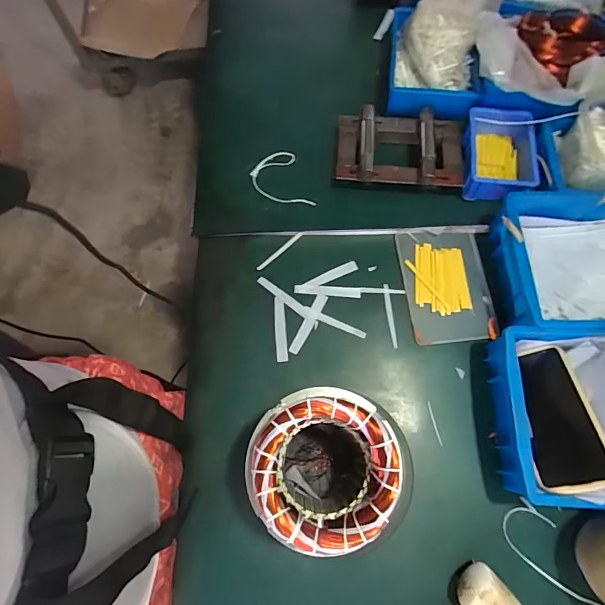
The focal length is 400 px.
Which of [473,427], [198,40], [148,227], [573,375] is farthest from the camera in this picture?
[198,40]

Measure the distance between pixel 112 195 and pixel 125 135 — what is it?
368mm

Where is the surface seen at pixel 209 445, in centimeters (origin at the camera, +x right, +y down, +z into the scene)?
(-12.4, 19.2, 53.2)

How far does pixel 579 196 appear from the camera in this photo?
1.841ft

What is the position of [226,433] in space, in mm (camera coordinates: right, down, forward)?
(-103, 178, 538)

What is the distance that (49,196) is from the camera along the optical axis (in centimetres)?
156.8

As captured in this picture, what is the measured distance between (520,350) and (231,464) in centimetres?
40.8

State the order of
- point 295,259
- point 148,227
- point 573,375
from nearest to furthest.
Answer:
1. point 573,375
2. point 295,259
3. point 148,227

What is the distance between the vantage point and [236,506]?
513 mm

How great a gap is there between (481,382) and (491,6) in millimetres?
558

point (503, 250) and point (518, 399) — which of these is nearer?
point (518, 399)

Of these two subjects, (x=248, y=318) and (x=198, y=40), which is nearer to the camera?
(x=248, y=318)

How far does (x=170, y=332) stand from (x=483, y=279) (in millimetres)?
1139

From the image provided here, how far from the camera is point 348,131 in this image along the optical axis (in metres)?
0.66

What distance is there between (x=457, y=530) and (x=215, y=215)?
55.7 cm

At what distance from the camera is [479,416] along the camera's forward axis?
0.54 meters

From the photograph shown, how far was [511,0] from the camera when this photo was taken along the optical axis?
26.16 inches

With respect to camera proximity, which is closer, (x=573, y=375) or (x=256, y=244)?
(x=573, y=375)

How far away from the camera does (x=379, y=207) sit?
2.072 feet

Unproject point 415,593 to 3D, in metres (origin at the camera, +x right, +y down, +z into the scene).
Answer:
(0.134, 0.344, 0.470)

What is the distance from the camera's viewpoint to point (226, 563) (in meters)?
0.50

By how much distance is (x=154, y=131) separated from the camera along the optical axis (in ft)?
5.80

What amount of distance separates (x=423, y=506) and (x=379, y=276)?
1.047 ft
